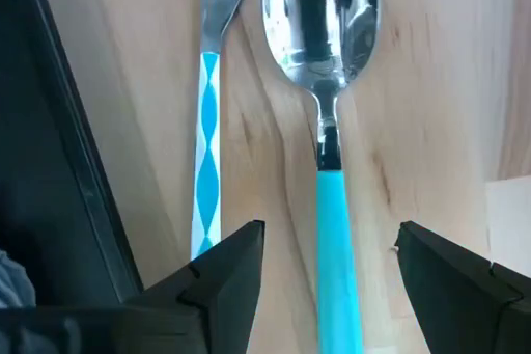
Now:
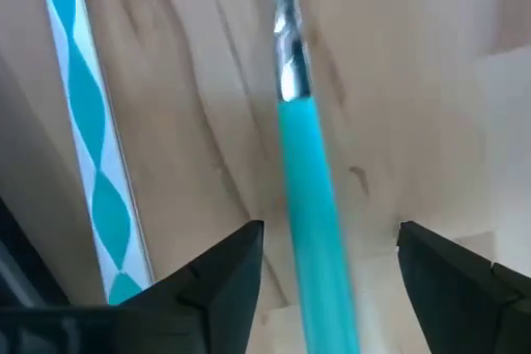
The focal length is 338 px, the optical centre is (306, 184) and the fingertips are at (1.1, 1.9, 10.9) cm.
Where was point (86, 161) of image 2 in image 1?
[198, 231]
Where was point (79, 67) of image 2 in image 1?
[209, 165]
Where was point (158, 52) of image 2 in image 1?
[261, 156]
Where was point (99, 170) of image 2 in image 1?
[206, 237]
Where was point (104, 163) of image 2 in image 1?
[211, 232]
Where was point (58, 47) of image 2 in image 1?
[197, 154]
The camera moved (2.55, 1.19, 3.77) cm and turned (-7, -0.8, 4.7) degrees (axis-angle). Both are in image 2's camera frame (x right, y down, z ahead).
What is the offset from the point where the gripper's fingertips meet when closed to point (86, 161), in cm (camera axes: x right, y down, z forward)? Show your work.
Match in image 1: (198, 231)
Lens distortion: small
With the camera's turn undone = (198, 231) rotated by (7, 0.8, -4.7) degrees = (207, 198)
Parallax in x = 207 - 86 = 121 px
Pixels from centre = 207 - 306 = -99 px
Depth = (focal length * move right - pixels from centre * move ahead) / parallax = (338 * 2.55 - (-99) * 3.77) / 121 = (861.9 - (-373.23)) / 121 = 1235.13 / 121 = 10.2 cm
Right of the camera = (x - centre x) * depth / focal length = (86 - 306) * 10.2 / 338 = -6.6 cm
Down from the camera = (y - centre y) * depth / focal length = (161 - 184) * 10.2 / 338 = -0.7 cm
From the fingertips = (right, down, depth) - fingertips = (-6.6, -0.7, 10.2) - (1.1, 1.9, 10.9) = (-7.7, -2.6, -0.7) cm
Between the fingers? no
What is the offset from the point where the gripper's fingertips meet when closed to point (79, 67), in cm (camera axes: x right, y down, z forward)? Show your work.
Match in image 1: (209, 165)
Lens distortion: small
With the camera's turn undone = (209, 165) rotated by (7, 0.8, -4.7) degrees = (210, 131)
Parallax in x = 210 - 79 = 131 px
Pixels from centre = 210 - 306 = -96 px
Depth = (focal length * move right - pixels from centre * move ahead) / parallax = (338 * 2.55 - (-96) * 3.77) / 131 = (861.9 - (-361.92)) / 131 = 1223.82 / 131 = 9.3 cm
Right of the camera = (x - centre x) * depth / focal length = (79 - 306) * 9.3 / 338 = -6.2 cm
Down from the camera = (y - centre y) * depth / focal length = (67 - 184) * 9.3 / 338 = -3.2 cm
From the fingertips = (right, down, depth) - fingertips = (-6.2, -3.2, 9.3) - (1.1, 1.9, 10.9) = (-7.3, -5.1, -1.6) cm
Between the fingers? no
